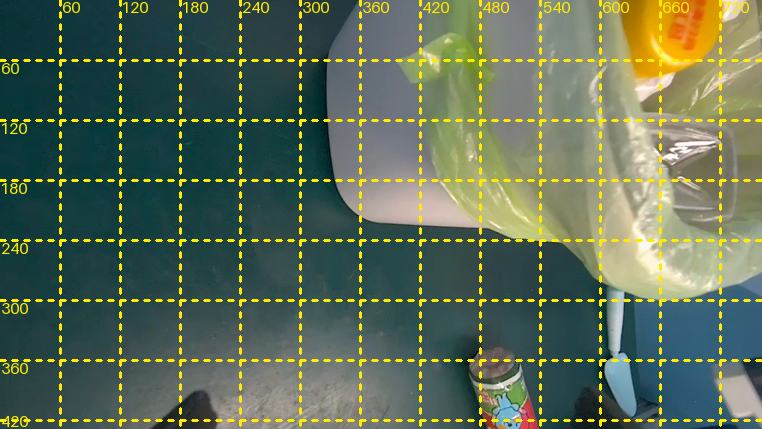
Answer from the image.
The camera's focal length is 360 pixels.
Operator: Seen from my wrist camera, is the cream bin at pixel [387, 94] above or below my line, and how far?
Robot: Up 3.3 cm
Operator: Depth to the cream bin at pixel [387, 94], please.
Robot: 24.4 cm
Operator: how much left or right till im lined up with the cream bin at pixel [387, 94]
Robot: Left 0.2 cm
